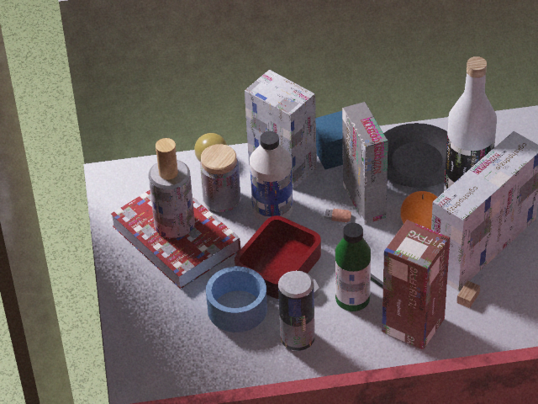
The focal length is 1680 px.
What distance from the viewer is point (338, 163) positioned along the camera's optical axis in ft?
9.35

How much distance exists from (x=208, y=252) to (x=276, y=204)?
0.14 metres

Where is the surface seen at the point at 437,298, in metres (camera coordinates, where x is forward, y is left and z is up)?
(2.541, -0.254, -0.145)

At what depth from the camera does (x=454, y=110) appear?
8.672 feet

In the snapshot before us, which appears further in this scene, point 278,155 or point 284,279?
point 278,155

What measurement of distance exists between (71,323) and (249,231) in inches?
41.74

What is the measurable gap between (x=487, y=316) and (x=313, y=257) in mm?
291

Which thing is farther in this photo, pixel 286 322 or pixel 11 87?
pixel 11 87

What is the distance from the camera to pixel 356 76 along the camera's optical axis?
10.668 ft

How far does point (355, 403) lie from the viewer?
2.25 m

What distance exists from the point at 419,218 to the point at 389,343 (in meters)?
0.23

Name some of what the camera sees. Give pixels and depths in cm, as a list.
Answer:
- bottle [470, 124]: 262.6 cm

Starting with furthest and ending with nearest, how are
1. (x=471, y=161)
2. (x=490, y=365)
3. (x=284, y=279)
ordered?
(x=471, y=161) > (x=284, y=279) > (x=490, y=365)

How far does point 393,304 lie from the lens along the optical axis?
2540mm

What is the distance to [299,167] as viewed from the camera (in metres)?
2.80

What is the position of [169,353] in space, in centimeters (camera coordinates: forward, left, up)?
(259.0, 15.3, -23.2)

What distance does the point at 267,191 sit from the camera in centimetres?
271.5

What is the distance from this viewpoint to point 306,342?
2569mm
